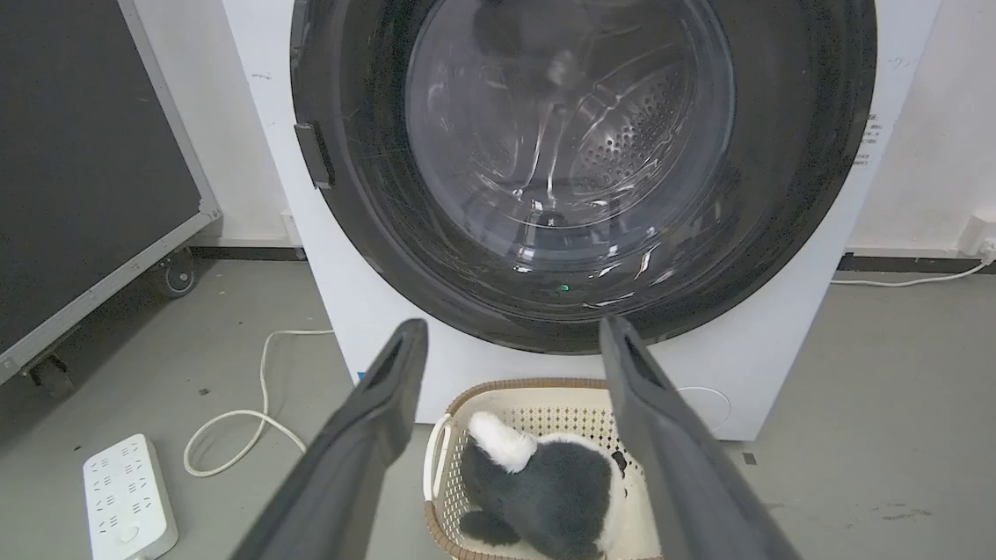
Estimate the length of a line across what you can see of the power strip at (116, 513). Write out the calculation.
True size ≈ 11.2 cm
Opposite edges: (88, 521), (167, 499)
Size in the image = sqrt((167 - 88)^2 + (521 - 499)^2) = 82 px
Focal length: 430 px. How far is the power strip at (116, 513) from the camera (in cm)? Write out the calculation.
Depth = focal length * true size / size in the image = 430 * 11.2 / 82 = 58.7 cm
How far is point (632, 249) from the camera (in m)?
0.46
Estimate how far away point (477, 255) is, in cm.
48.0
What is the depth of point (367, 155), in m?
0.41
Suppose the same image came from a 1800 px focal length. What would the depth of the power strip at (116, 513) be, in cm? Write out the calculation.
Depth = focal length * true size / size in the image = 1800 * 11.2 / 82 = 245.9 cm
